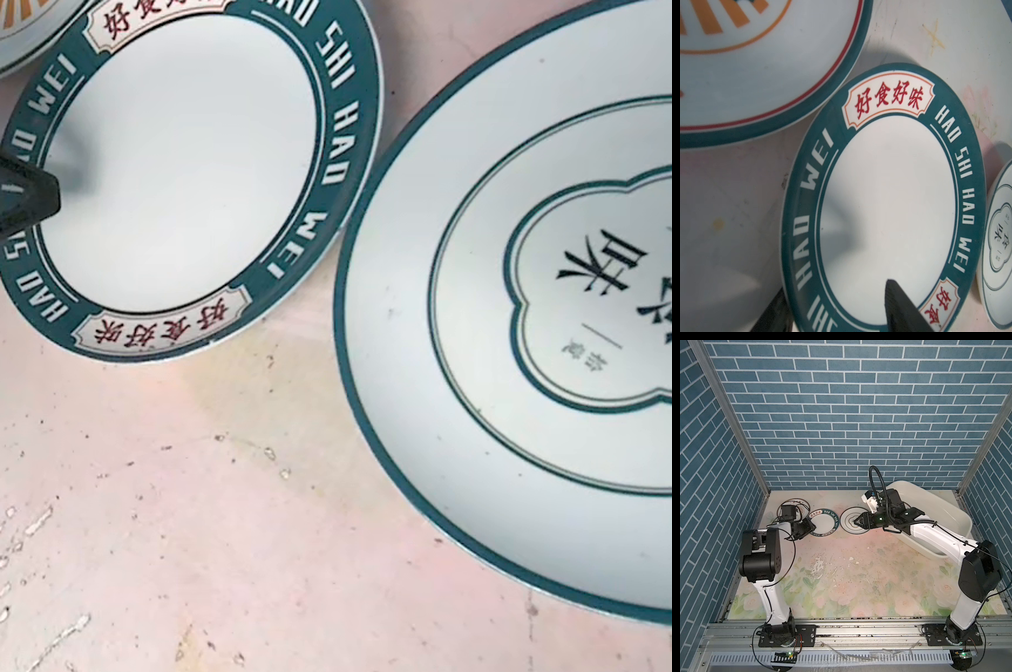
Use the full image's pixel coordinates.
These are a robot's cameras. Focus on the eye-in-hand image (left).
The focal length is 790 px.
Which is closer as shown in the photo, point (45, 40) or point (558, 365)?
point (558, 365)

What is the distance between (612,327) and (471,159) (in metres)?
0.071

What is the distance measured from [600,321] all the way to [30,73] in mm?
277

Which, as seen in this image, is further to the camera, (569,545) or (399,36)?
(399,36)

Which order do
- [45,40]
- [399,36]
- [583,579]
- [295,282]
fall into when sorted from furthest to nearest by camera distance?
1. [45,40]
2. [399,36]
3. [295,282]
4. [583,579]

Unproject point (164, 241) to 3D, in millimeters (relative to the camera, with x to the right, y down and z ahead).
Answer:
(-73, -38, 342)

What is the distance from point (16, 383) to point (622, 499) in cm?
23.0

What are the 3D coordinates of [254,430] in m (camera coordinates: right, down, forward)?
(-0.032, 0.034, 0.311)

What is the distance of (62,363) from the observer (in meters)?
0.340

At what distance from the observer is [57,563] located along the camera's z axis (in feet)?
1.024

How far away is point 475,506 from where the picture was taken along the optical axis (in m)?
0.279

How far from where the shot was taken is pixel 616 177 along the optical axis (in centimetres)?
30.7

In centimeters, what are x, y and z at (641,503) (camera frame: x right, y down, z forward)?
(8.1, 4.6, 27.7)

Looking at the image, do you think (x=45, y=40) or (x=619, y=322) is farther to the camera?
(x=45, y=40)

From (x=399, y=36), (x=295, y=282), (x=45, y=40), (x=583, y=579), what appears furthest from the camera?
(x=45, y=40)

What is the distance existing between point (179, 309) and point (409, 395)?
9.4cm

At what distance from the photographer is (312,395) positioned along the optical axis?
1.018 feet

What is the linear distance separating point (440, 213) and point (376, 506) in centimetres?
9.9

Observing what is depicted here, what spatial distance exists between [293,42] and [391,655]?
0.225m

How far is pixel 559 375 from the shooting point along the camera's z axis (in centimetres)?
29.2

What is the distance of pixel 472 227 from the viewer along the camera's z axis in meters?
0.313

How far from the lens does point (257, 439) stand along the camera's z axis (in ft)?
1.016

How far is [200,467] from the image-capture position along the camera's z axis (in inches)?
12.25
